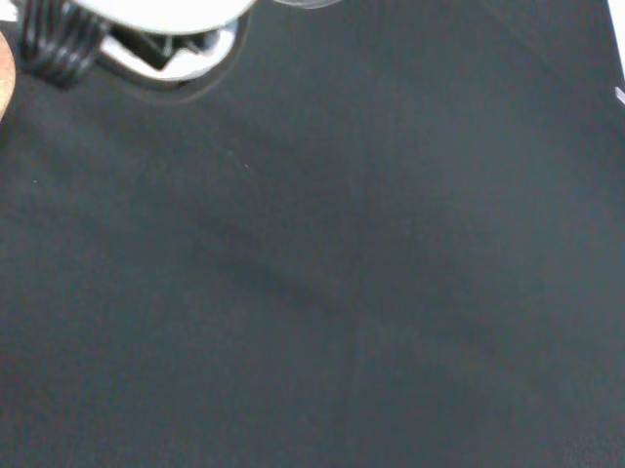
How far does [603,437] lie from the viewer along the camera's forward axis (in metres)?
0.53

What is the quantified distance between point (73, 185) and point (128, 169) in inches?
1.24

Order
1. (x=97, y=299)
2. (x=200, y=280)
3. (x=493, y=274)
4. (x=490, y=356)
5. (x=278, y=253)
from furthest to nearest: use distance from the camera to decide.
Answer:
(x=493, y=274)
(x=490, y=356)
(x=278, y=253)
(x=200, y=280)
(x=97, y=299)

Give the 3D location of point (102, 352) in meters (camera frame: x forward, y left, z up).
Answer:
(0.279, 0.099, -0.055)

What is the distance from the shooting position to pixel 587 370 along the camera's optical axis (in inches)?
21.64

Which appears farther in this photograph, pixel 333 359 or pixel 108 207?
pixel 333 359

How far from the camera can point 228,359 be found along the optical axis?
31.9cm

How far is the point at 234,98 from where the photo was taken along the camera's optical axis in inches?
15.06

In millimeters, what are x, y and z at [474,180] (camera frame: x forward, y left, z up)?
(533, -141, 48)

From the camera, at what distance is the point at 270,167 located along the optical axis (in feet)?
1.26

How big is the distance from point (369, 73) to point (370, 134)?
0.192ft

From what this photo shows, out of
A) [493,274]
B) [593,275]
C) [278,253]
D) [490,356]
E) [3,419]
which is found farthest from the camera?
[593,275]

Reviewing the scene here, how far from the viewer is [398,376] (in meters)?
0.40

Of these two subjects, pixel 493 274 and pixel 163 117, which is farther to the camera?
pixel 493 274

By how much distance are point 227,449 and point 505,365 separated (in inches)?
10.18

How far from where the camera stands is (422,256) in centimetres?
45.2

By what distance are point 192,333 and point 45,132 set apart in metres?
0.12

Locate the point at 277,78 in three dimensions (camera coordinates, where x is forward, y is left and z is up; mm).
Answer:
(414, 26, 109)

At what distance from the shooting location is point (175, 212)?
328mm

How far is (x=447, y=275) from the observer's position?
18.25 inches

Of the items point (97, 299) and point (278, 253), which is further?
point (278, 253)

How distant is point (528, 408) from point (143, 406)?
1.048 feet

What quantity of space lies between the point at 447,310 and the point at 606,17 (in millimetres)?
707
